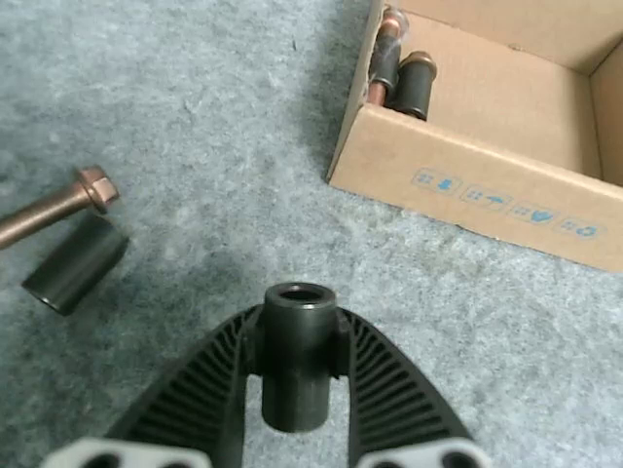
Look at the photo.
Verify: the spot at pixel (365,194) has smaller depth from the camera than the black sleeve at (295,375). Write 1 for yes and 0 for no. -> 0
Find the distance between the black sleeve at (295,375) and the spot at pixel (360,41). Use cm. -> 21.3 cm
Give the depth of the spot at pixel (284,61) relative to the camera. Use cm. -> 23.9 cm
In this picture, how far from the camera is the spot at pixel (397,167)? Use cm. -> 18.6 cm
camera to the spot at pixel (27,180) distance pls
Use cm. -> 17.5 cm
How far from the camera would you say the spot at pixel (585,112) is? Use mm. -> 278 mm
